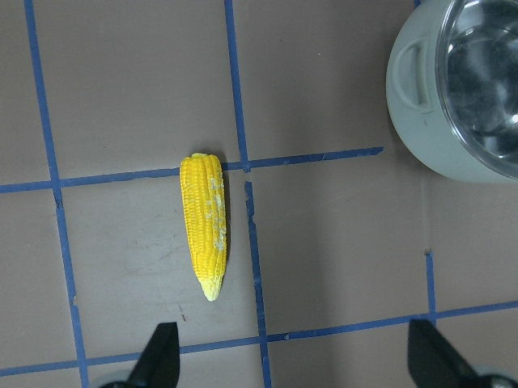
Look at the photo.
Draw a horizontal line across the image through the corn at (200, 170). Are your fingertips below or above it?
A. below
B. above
A. below

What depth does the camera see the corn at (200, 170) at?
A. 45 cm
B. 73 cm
A. 45 cm

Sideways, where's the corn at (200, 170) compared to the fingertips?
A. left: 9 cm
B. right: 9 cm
A. left: 9 cm

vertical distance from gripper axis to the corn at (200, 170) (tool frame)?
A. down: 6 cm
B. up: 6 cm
B. up: 6 cm

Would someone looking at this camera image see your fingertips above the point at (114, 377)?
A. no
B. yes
B. yes

